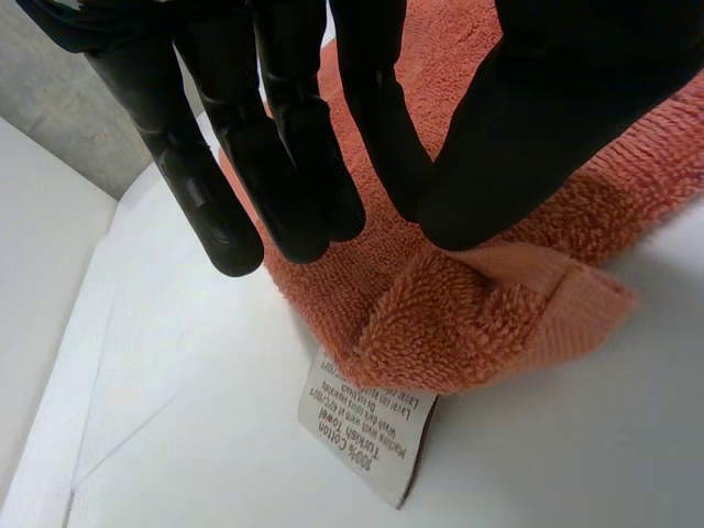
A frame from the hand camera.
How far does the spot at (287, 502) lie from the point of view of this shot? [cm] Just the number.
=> 12.9
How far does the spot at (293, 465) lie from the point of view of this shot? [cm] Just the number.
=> 13.6
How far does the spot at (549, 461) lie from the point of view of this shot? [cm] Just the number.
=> 9.3
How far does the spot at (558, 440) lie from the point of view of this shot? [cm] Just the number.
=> 9.4
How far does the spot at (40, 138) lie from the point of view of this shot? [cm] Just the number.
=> 59.9
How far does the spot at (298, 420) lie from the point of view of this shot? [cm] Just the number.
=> 14.5
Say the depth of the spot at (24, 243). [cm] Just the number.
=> 43.5
